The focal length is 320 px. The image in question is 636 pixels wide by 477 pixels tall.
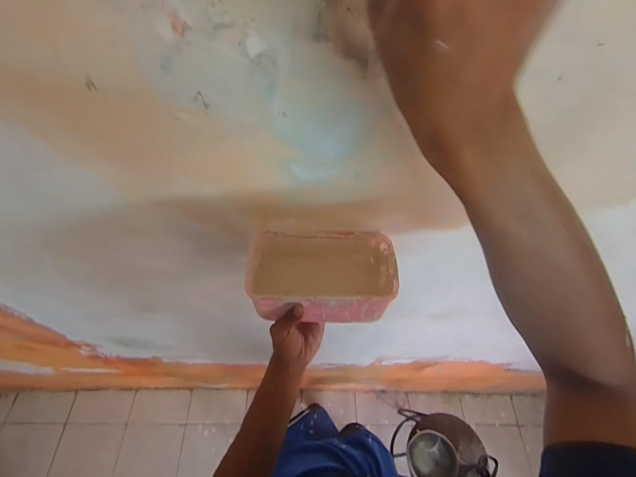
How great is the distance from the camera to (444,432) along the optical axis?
1393 mm

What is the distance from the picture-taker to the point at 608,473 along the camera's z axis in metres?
0.201

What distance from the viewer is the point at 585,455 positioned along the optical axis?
21.1 centimetres

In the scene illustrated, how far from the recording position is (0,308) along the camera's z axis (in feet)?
2.195

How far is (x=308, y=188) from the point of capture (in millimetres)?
360

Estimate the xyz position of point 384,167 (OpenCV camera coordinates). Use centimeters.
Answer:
(6.9, -7.5, 33.2)

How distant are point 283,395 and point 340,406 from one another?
1.543m

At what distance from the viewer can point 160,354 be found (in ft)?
3.433

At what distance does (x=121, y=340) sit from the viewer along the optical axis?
940mm

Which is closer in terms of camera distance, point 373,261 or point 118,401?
point 373,261

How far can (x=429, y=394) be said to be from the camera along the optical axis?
6.334 ft

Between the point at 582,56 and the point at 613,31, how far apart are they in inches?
0.77

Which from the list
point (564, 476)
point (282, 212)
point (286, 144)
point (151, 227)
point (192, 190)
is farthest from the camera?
point (151, 227)

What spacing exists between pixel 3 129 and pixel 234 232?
24.8 centimetres

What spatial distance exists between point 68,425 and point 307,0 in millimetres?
2165

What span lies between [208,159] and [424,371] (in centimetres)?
130.5

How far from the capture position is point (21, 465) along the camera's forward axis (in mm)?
1524

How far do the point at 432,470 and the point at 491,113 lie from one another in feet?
5.058

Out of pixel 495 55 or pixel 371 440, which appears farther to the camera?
pixel 371 440

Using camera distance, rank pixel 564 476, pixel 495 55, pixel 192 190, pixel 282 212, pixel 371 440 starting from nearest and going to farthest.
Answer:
pixel 495 55, pixel 564 476, pixel 192 190, pixel 282 212, pixel 371 440

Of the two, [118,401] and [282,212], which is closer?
[282,212]

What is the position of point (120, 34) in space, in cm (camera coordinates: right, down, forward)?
(-14.3, -14.8, 22.9)

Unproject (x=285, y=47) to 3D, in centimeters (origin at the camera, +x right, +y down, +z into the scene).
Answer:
(-2.4, -14.1, 23.5)
